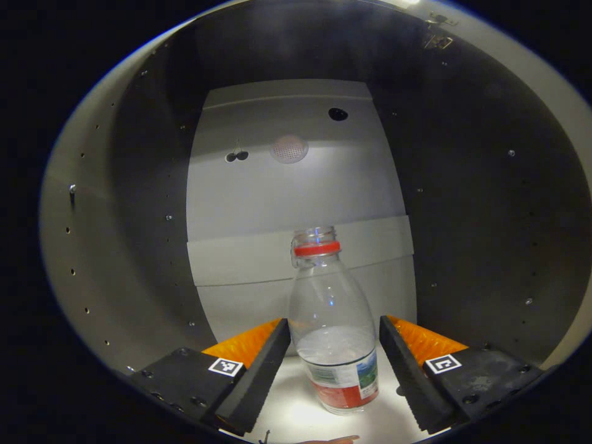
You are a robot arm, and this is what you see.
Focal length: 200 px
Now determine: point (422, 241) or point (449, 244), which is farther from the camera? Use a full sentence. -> Checking point (422, 241) against point (449, 244), the farther from the camera turns out to be point (422, 241).
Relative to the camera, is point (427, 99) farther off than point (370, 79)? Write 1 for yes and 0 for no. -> 0
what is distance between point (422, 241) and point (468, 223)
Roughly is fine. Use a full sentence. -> From point (422, 241) to point (468, 223) it is 10 cm.
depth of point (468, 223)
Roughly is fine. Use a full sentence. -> The scene depth at point (468, 223) is 16 cm.
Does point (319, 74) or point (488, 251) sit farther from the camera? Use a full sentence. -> Of point (319, 74) and point (488, 251), the more remote from the camera is point (319, 74).
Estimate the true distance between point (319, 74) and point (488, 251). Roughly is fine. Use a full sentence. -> The Euclidean distance from point (319, 74) to point (488, 251) measures 48 cm.
